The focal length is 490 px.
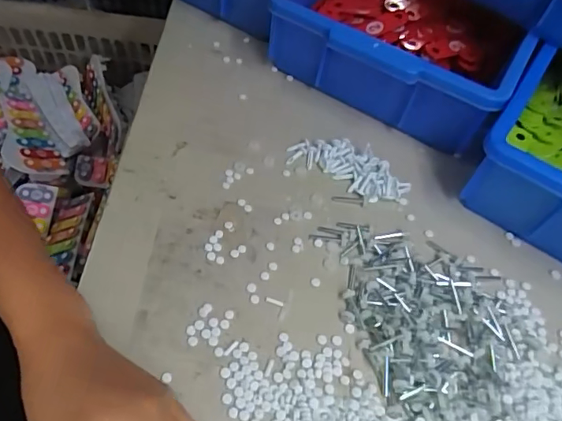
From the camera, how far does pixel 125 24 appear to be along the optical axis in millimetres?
951

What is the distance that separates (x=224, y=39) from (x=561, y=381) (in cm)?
45.9

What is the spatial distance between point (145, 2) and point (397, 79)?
869mm

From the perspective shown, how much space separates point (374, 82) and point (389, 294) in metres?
0.200

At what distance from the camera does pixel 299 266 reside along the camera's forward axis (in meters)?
0.433

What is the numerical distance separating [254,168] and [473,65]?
10.61 inches

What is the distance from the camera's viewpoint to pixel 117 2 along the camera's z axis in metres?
1.142

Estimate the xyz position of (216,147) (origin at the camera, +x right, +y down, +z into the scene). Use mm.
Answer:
(-66, -64, 485)

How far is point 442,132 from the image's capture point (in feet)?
1.603

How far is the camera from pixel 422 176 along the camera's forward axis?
0.491 metres

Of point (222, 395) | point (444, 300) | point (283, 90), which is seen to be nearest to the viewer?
point (222, 395)

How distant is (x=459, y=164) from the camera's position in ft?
1.662

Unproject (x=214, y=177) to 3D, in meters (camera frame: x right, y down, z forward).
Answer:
(-0.066, -0.032, 0.469)

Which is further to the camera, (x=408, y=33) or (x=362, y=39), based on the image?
(x=408, y=33)

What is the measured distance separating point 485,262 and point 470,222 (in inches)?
1.61

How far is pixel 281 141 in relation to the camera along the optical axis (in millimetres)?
491

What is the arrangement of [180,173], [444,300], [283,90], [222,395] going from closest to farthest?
[222,395] < [444,300] < [180,173] < [283,90]

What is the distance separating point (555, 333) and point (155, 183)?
362 millimetres

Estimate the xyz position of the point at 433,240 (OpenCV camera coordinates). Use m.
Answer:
(0.136, 0.026, 0.456)

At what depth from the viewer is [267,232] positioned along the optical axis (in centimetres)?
44.3

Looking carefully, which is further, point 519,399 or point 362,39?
point 362,39

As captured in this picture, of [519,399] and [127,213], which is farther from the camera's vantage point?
[127,213]

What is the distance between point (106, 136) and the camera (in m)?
0.995
